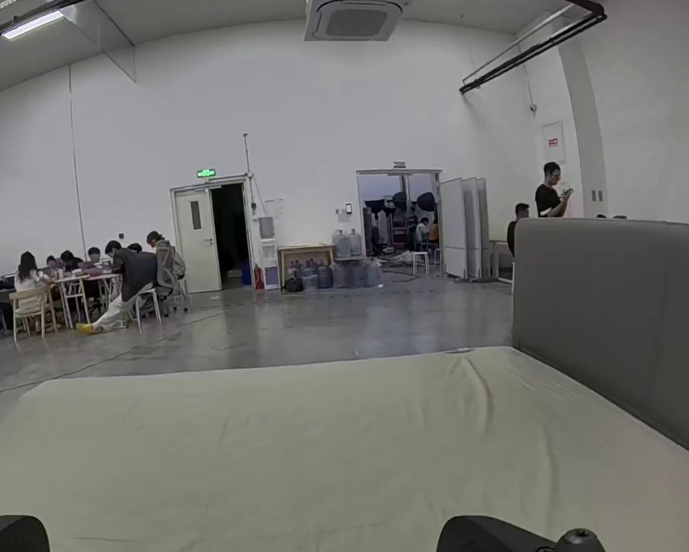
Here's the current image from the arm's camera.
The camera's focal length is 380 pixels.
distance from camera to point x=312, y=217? Looks like 713.8 cm.
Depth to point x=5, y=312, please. Somewhere near 413.8 cm.
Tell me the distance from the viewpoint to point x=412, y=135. About 731.6 cm from the camera.
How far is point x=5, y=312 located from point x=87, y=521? Straight line: 583.2 cm.
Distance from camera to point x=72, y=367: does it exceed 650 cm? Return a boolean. False
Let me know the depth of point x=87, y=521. Approximately 48.9 cm.
